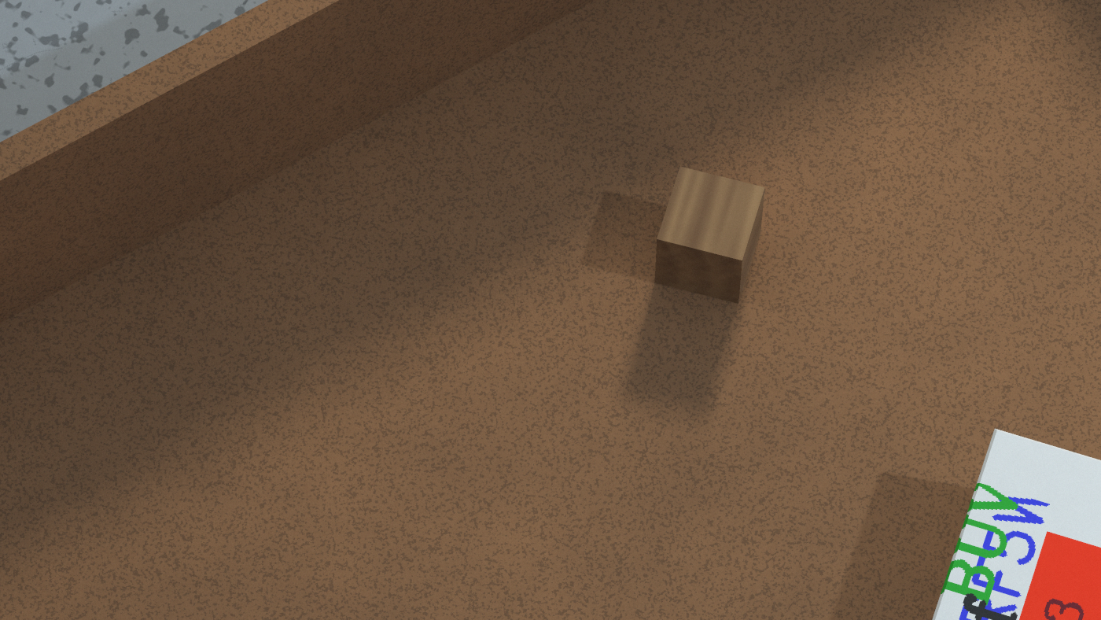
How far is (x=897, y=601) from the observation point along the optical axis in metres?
1.159

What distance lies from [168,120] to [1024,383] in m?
0.257

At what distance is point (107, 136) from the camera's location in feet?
3.793

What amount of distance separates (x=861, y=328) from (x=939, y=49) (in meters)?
0.100

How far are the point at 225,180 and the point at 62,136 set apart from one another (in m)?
0.077

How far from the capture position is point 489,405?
1.189m

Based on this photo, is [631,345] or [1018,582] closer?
[1018,582]

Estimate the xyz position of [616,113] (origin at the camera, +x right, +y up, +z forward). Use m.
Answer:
(0.020, 0.059, 1.237)

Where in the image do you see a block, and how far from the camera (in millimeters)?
(708,234), 1188 millimeters

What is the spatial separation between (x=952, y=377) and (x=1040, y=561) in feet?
0.289

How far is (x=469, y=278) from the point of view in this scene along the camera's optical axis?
1.210m

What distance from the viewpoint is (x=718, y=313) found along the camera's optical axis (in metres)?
1.204

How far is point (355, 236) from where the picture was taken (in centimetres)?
121.7

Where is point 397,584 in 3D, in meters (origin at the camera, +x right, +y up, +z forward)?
(-0.043, -0.077, 1.162)

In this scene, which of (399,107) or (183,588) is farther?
(399,107)

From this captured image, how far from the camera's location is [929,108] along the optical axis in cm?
123.8

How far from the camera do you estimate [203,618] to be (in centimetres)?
115.6
